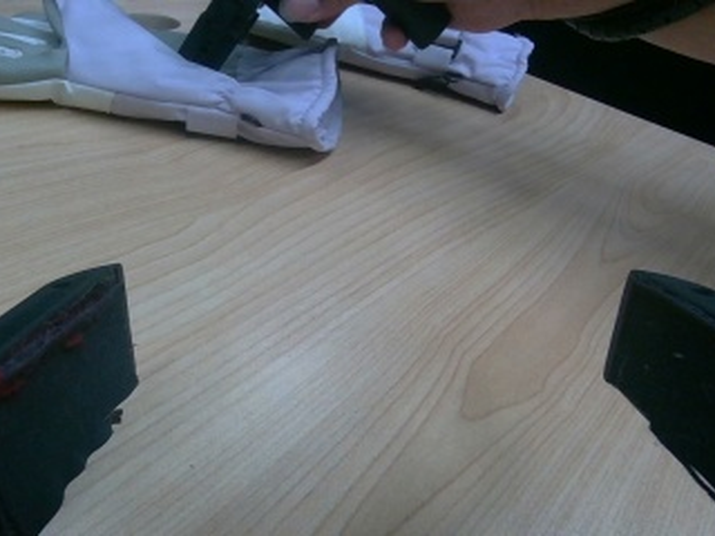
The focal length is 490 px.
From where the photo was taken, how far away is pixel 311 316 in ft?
0.57

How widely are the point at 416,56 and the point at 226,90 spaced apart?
6.91 inches

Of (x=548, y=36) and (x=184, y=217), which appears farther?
(x=548, y=36)

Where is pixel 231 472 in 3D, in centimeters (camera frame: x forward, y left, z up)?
(12.4, 3.3, -5.3)

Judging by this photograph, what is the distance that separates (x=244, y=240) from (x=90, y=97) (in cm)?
13.0

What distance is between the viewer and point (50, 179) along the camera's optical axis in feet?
0.67

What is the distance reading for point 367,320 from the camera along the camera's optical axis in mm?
178

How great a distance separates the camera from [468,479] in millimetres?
137

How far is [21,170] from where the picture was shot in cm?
20.5

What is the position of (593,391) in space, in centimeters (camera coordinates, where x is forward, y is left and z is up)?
(17.3, -8.1, -4.3)

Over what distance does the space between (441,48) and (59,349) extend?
0.36 m

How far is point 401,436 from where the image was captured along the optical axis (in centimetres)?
14.3

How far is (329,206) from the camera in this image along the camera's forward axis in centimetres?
23.2

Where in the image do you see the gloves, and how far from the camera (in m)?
(130, 68), 0.241 m

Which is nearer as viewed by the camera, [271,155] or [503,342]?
[503,342]

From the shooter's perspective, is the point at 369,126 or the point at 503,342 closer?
the point at 503,342

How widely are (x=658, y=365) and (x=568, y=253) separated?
16.6 centimetres

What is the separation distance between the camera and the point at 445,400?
0.16 metres
